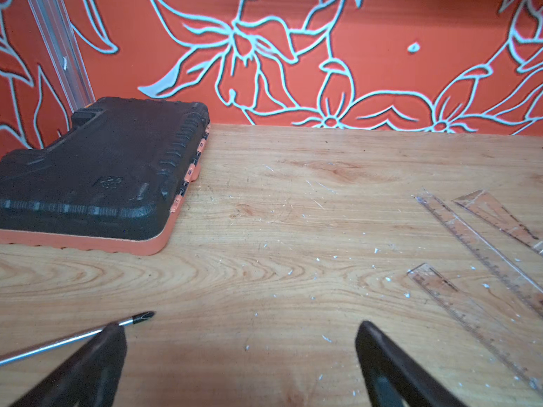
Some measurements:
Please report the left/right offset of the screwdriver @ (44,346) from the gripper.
Left by 5.5 in

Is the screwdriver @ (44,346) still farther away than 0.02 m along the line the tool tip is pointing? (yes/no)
Yes

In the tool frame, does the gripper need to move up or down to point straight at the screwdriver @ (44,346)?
Down

